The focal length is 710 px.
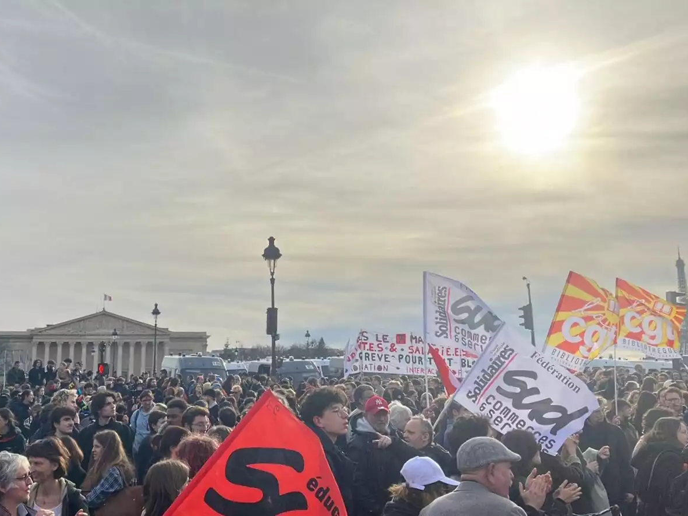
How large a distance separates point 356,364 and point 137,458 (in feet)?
44.3

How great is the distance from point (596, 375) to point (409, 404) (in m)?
10.2

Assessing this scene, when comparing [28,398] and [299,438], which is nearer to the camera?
[299,438]

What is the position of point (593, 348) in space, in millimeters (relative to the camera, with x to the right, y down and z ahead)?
(5112, 1864, 14608)

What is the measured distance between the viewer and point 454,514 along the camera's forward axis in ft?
13.3

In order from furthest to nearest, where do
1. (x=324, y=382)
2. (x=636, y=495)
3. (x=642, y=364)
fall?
(x=642, y=364), (x=324, y=382), (x=636, y=495)

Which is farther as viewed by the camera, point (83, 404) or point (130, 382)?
point (130, 382)

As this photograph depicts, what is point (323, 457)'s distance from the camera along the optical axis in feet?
15.3

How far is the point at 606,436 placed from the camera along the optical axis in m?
9.28

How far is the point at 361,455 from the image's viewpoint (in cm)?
674

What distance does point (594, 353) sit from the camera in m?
14.6

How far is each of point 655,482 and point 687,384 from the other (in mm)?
14168

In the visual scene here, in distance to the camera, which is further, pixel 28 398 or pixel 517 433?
pixel 28 398

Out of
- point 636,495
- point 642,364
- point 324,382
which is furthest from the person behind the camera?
point 642,364

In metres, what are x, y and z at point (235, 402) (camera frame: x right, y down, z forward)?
(-2.20, 2.93, 14.36)

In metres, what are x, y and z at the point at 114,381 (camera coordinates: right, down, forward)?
(-8.92, 4.81, 27.44)

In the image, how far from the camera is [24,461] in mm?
5261

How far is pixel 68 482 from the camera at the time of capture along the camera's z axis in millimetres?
5832

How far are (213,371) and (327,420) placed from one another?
3944cm

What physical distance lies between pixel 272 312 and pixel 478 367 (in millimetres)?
13143

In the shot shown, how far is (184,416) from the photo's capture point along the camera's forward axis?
801 centimetres

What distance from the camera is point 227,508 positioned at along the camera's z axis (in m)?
4.14

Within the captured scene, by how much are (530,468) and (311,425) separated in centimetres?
191
